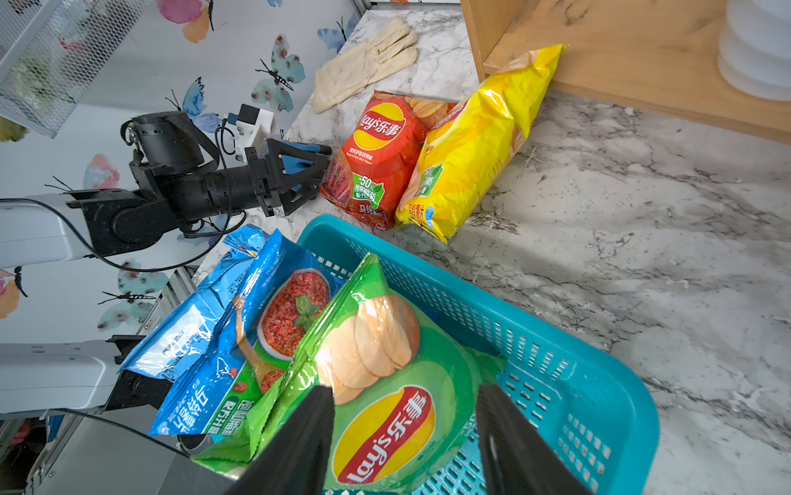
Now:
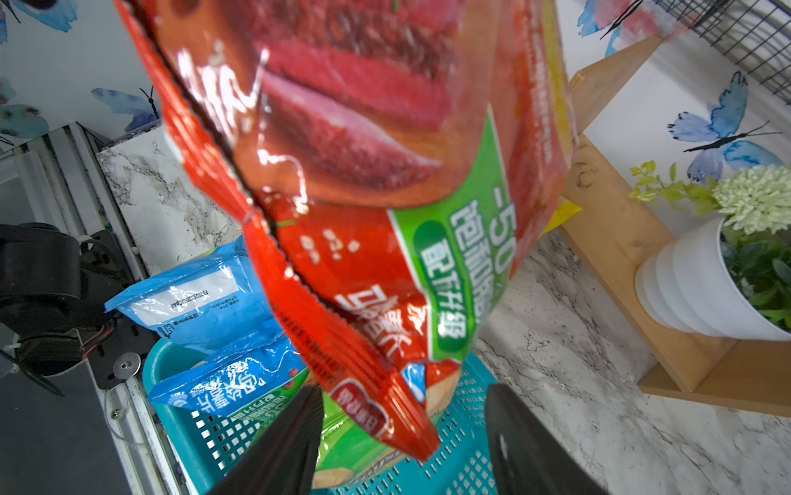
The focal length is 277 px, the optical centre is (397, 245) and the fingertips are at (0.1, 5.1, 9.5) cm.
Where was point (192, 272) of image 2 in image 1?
[170, 320]
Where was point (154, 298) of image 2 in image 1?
[150, 351]
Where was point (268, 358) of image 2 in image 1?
[212, 366]
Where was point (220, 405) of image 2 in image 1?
[190, 424]
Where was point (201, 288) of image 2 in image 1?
[178, 330]
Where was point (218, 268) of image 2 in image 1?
[187, 309]
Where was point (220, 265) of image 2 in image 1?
[188, 305]
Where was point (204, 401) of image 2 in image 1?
[179, 423]
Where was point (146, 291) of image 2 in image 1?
[140, 347]
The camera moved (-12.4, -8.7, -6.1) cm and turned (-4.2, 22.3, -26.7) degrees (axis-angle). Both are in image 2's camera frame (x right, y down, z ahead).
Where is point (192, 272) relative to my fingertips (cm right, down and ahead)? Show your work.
In image 1: (170, 320)
Lens distortion: small
With the camera's turn undone = (170, 320) rotated by (4.2, -22.3, 26.7) degrees = (-126, 125)
Disparity in x = -126 - 192 = -318 px
Pixels from centre = -126 - 397 = -523 px
Depth = (focal length * move right - pixels from centre * move ahead) / disparity = (277 * (-12.4) - (-523) * (-6.1)) / (-318) = (-3434.8 - 3190.3) / (-318) = -6625.1 / (-318) = 20.8 cm
Right of the camera ≈ -15.4 cm
Down from the camera ≈ 1.8 cm
From the fingertips = (right, down, depth) - fingertips = (-15.4, 1.8, 20.8) - (0.1, 5.1, 9.5) = (-15.5, -3.3, 11.3) cm
Between the fingers? no
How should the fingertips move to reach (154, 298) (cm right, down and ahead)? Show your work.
In image 1: (150, 351)
Lens distortion: small
With the camera's turn undone = (150, 351) rotated by (4.2, -22.3, 26.7) degrees = (-206, 152)
Disparity in x = -206 - 154 = -360 px
Pixels from centre = -206 - 397 = -603 px
Depth = (focal length * move right - pixels from centre * move ahead) / disparity = (277 * (-12.4) - (-603) * (-6.1)) / (-360) = (-3434.8 - 3678.3) / (-360) = -7113.1 / (-360) = 19.8 cm
Right of the camera ≈ -17.4 cm
Down from the camera ≈ 3.5 cm
From the fingertips = (right, down, depth) - fingertips = (-17.4, 3.5, 19.8) - (0.1, 5.1, 9.5) = (-17.5, -1.6, 10.3) cm
Between the fingers? no
